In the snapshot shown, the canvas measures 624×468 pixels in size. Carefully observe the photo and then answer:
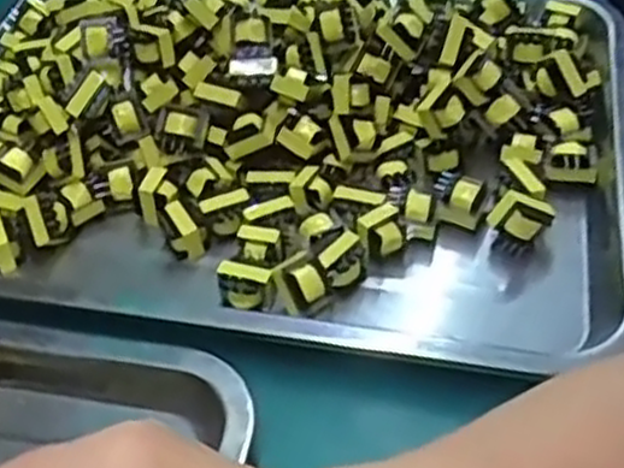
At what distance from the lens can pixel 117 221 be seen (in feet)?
1.543

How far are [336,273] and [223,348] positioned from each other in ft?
0.217

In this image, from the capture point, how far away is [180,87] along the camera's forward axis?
474 mm

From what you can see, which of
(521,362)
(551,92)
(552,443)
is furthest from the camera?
(551,92)

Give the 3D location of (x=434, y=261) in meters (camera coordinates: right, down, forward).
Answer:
(0.060, 0.013, 0.459)

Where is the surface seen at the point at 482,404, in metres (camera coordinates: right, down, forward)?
(0.067, 0.068, 0.374)

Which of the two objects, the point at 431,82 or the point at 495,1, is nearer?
the point at 431,82

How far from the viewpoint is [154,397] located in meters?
0.375

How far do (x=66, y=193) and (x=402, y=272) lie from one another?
175mm

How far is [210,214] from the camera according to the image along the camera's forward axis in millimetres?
443

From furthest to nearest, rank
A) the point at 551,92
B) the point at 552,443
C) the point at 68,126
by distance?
the point at 551,92 → the point at 68,126 → the point at 552,443

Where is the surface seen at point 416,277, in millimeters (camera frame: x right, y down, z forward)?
(49, 20, 442)

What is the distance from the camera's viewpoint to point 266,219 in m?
0.434

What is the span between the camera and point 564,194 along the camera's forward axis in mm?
459

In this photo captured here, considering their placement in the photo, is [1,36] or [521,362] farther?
[1,36]

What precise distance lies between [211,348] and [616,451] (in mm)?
167

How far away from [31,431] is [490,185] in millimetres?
246

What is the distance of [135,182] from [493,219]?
185mm

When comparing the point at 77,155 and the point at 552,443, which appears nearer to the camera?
the point at 552,443

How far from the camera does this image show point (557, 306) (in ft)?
1.342

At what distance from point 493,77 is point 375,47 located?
0.207 feet

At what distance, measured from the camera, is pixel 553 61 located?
481 mm

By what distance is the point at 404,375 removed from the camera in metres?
0.377
